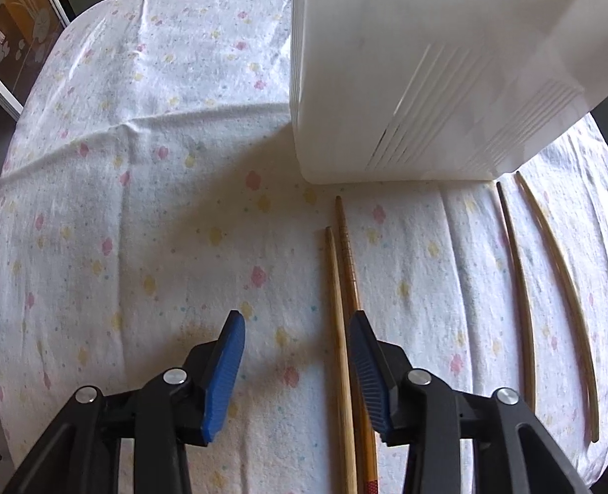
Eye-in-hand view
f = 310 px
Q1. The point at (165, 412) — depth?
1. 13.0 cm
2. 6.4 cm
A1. 2

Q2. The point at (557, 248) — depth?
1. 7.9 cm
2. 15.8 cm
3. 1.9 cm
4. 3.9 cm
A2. 2

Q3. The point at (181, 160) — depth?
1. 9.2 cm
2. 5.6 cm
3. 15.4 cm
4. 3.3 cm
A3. 3

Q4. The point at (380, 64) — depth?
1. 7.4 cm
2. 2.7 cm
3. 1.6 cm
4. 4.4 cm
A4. 1

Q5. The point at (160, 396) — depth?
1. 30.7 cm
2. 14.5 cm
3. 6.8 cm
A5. 3

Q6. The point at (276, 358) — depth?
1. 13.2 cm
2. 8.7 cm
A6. 1

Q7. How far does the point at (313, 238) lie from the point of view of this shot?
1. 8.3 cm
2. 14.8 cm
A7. 2

